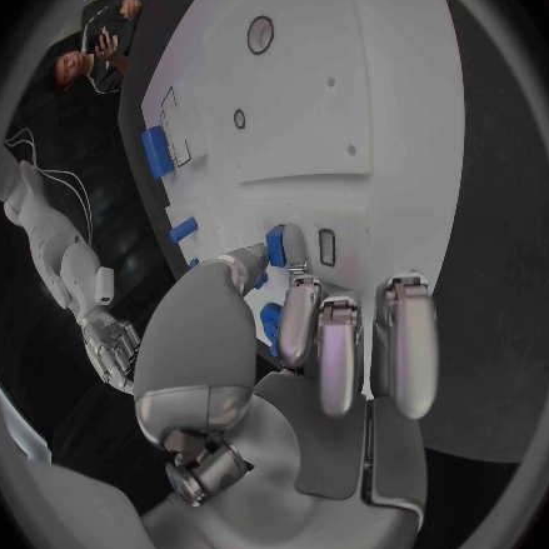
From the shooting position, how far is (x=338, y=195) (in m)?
0.10

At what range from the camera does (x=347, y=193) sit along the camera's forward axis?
0.10 metres

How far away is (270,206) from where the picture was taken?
0.436 ft

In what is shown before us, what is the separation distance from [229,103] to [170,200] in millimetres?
214

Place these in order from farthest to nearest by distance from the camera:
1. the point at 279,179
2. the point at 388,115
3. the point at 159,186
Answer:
the point at 159,186
the point at 279,179
the point at 388,115

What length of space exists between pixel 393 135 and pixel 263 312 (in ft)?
0.64

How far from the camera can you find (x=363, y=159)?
0.256ft

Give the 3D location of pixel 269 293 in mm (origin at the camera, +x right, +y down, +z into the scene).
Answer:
(-6, 18, 209)

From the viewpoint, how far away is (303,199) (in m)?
0.12

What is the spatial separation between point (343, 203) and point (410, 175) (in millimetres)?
44

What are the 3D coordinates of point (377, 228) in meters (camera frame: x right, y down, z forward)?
(0.065, -0.024, 0.096)

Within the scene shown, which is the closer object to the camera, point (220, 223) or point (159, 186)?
point (220, 223)

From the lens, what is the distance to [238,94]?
0.10 metres

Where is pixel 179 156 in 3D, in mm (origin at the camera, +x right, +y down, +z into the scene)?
(-105, -104, 155)

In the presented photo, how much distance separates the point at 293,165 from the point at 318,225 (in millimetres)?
37

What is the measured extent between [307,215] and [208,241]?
0.510 feet

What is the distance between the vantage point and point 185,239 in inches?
10.49

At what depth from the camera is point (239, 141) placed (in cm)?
12.0

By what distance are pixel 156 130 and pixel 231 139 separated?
148 millimetres

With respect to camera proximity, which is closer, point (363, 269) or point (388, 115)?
point (388, 115)

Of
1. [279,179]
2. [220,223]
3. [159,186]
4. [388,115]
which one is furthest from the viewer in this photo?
[159,186]

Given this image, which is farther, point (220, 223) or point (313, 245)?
point (220, 223)

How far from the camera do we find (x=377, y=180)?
83 mm
